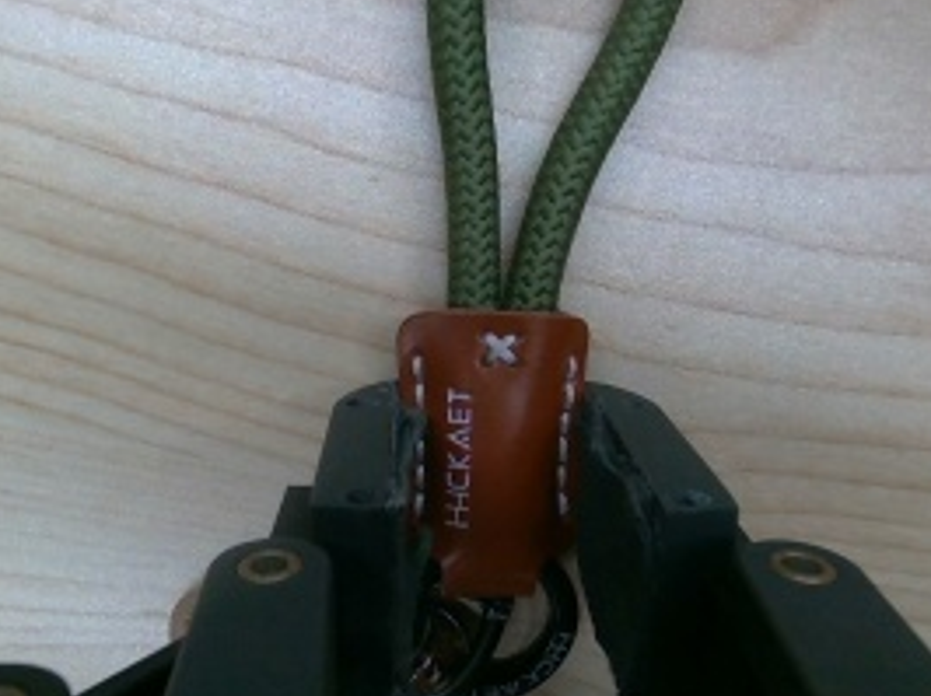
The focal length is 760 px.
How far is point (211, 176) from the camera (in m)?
0.105
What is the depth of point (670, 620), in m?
0.075
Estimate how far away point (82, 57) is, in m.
0.103
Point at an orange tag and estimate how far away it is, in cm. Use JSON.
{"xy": [488, 361], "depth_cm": 8.1}
